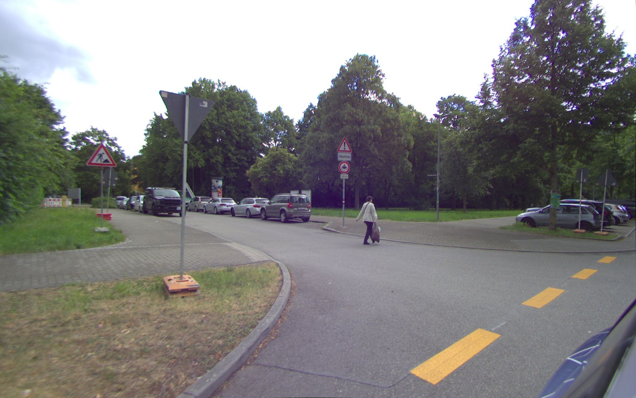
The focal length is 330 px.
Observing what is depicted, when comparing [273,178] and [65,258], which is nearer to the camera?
[65,258]

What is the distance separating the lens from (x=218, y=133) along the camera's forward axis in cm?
4572

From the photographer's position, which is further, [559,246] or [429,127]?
[429,127]

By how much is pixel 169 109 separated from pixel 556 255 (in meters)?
10.7

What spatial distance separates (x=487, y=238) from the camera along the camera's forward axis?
12.6 metres

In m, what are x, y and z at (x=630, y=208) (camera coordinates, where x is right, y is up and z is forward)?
(27.56, -1.09, 28.63)

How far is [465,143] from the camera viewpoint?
17.0 m

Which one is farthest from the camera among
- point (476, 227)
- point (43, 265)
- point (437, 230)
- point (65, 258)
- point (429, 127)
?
point (429, 127)

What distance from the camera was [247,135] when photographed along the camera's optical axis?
5014cm

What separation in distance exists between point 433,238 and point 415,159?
30.9 metres

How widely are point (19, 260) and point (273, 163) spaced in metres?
32.7

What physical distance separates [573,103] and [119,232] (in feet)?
70.5

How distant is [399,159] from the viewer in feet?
114

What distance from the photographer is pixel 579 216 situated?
16.9 metres

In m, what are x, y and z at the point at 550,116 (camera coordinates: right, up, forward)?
(10.00, 3.18, 13.93)

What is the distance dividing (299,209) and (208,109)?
14.0 m

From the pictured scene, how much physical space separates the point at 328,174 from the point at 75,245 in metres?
26.6

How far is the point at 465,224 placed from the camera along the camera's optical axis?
17433 mm

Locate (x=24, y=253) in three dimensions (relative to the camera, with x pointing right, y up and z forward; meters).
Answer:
(-6.06, -1.18, 6.89)

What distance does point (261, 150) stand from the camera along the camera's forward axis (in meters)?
52.3

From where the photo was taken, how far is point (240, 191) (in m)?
50.1

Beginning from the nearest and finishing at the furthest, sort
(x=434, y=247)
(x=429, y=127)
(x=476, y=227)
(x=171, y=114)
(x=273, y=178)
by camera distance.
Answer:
1. (x=171, y=114)
2. (x=434, y=247)
3. (x=476, y=227)
4. (x=273, y=178)
5. (x=429, y=127)

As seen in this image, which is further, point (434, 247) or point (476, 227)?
point (476, 227)
